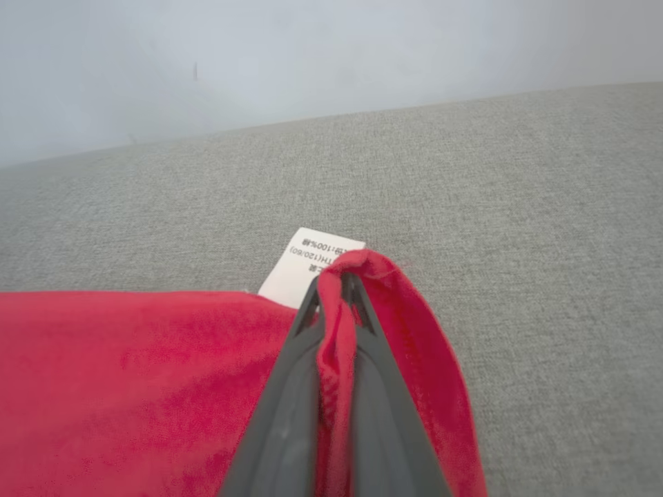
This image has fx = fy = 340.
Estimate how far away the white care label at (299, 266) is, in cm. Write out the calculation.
Physical size ~ 4.3 cm
Edge pixels: (266, 297), (334, 235)
Apparent size = sqrt((334 - 266)**2 + (297 - 235)**2) = 92 px
Depth = focal length * physical size / apparent size = 340 * 4.3 / 92 = 15.9 cm
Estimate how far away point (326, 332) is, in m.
0.080
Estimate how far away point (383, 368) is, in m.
0.070
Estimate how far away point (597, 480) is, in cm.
9.2
